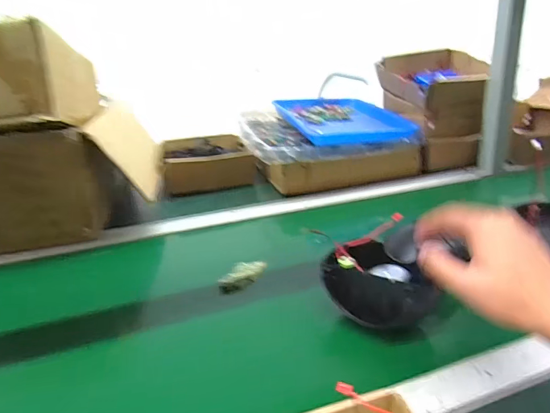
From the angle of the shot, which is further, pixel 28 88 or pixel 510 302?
pixel 28 88

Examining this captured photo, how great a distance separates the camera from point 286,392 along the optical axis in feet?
2.77

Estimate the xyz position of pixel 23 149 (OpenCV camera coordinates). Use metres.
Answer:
(-0.345, -0.080, 0.608)

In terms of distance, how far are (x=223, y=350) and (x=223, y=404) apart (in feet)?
0.33

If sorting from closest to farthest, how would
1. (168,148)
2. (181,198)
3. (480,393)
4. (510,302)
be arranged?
(510,302) < (480,393) < (181,198) < (168,148)

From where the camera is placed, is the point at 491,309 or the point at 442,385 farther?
the point at 442,385

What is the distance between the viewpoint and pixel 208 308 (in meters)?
0.86

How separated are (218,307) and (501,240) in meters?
0.67

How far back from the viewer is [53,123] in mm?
610

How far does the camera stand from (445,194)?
2.923 feet

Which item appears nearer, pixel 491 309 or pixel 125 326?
pixel 491 309

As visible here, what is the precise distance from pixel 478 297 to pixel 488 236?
0.153 ft

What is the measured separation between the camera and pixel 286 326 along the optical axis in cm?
87.1

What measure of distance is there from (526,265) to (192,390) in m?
0.73

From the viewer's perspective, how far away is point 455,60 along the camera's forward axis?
0.95 metres

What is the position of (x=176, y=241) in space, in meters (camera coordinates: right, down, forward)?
(-0.189, 0.067, 0.826)

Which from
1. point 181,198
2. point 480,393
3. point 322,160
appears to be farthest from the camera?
point 181,198

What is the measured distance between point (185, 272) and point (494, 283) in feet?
2.15

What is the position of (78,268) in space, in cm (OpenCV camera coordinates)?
(-34.9, 11.0, 78.4)

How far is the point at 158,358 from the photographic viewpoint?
84.9cm

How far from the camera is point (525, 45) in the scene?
2.07 meters

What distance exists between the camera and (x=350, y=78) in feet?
5.52

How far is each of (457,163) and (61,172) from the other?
74.6 cm
